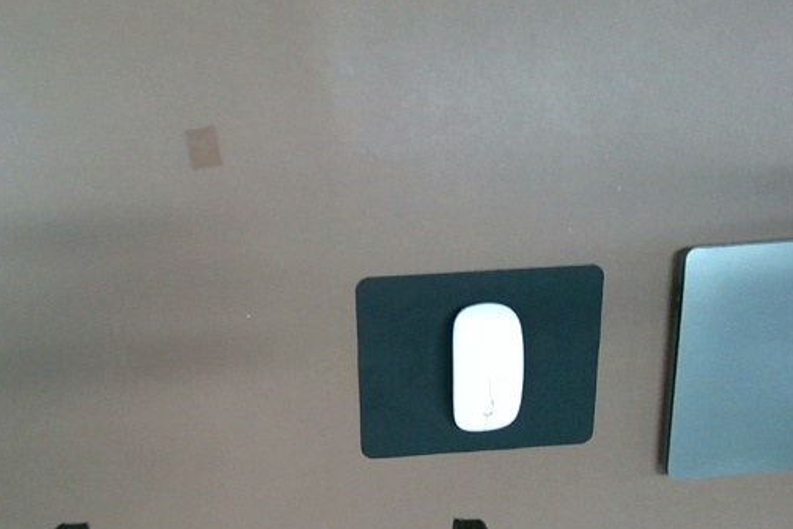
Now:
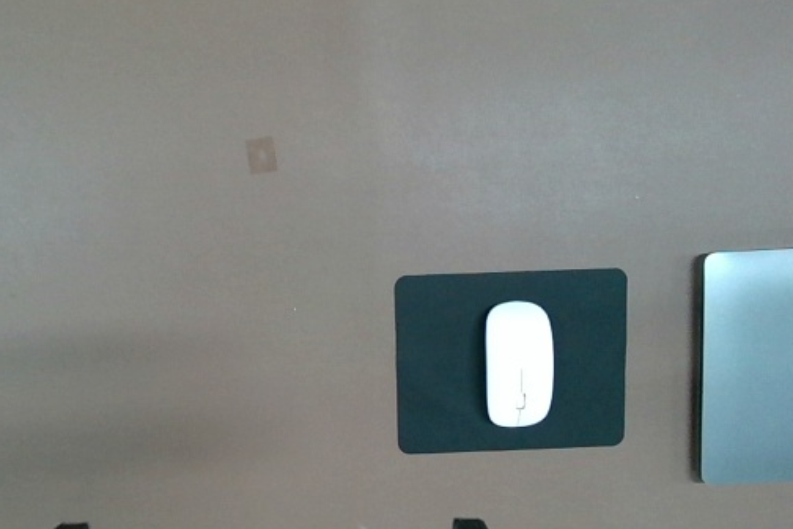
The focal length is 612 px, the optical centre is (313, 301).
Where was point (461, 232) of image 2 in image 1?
[428, 229]
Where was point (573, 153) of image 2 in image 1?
[552, 140]
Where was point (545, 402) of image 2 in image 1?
[513, 406]
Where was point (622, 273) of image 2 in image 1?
[599, 269]
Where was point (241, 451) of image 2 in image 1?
[197, 461]
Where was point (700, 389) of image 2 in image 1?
[673, 386]
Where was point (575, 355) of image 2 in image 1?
[546, 355]
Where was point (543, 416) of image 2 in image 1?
[511, 420]
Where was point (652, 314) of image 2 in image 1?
[628, 311]
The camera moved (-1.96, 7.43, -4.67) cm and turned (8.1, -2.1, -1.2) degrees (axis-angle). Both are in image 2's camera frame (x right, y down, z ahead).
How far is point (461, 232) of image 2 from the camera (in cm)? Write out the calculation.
Same point in image 1: (428, 229)
Lens distortion: small
With the camera's turn undone = (428, 229) rotated by (-8.1, 2.1, 1.2) degrees = (451, 318)
Disparity in y = 318 - 232 = 86 px
Pixels from centre = 318 - 301 = 17 px
Depth = (focal length × move down - pixels from centre × move ahead) / disparity = (612 × 7.43 - 17 × (-4.67)) / 86 = (4547.16 - (-79.39)) / 86 = 4626.55 / 86 = 53.8 cm
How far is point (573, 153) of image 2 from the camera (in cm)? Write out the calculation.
Same point in image 1: (552, 140)
Lens distortion: small
With the camera's turn undone = (552, 140) rotated by (-8.1, 2.1, 1.2) degrees = (574, 233)
Disparity in y = 233 - 153 = 80 px
Pixels from centre = 233 - 301 = -68 px
Depth = (focal length × move down - pixels from centre × move ahead) / disparity = (612 × 7.43 - (-68) × (-4.67)) / 80 = (4547.16 - 317.56) / 80 = 4229.6 / 80 = 52.9 cm
